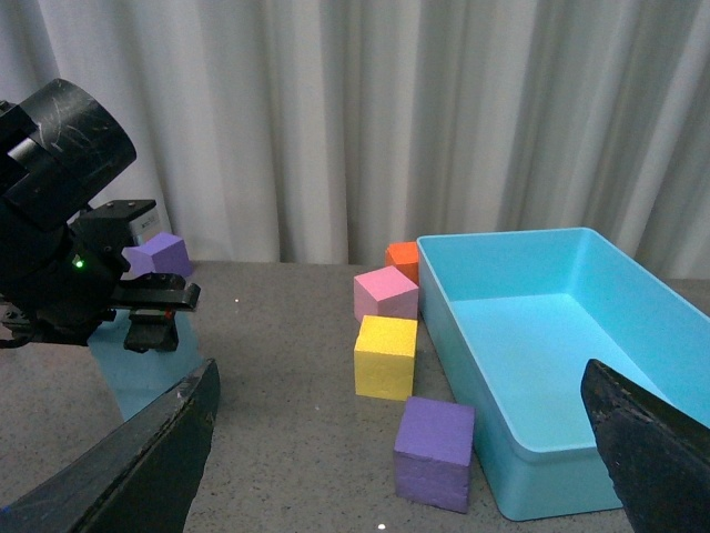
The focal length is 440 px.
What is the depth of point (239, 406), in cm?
45.6
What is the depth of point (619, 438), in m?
0.09
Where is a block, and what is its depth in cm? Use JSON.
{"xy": [435, 435], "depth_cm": 34.6}
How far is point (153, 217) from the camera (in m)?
0.33
